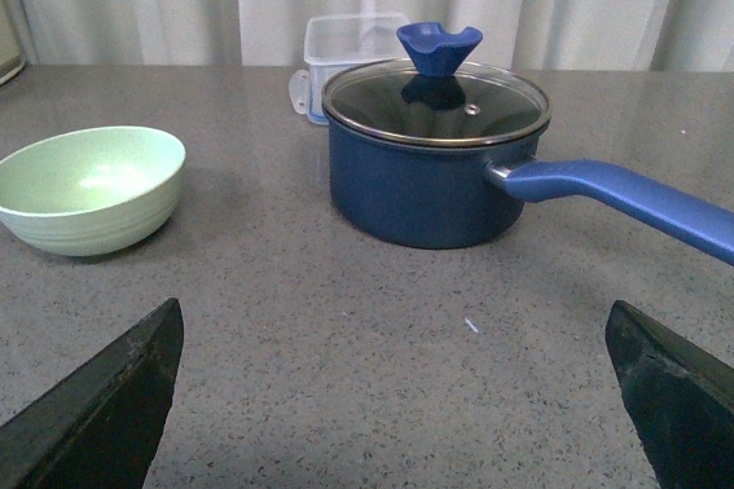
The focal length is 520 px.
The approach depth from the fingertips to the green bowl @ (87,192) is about 0.28 m.
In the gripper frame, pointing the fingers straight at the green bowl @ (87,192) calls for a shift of 0.21 m left and 0.13 m down.
